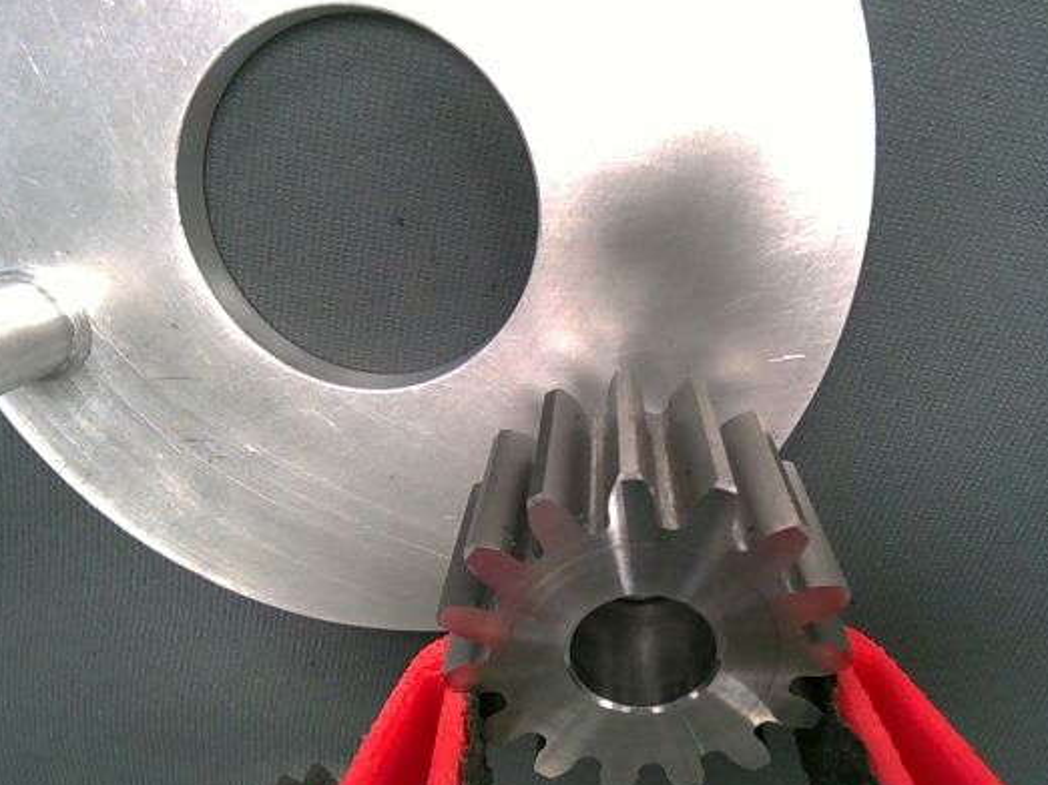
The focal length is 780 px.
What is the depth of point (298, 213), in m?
0.11
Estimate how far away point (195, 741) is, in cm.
15.4
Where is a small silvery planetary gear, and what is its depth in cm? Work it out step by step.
Location: (647, 593)
Endpoints: (446, 583), (844, 583)
Size in the image = 844 − 446 = 398 px
Physical size ≈ 3.9 cm
Distance = focal length × physical size ÷ size in the image = 780 × 3.9 ÷ 398 = 7.6 cm
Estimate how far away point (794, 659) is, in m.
0.08
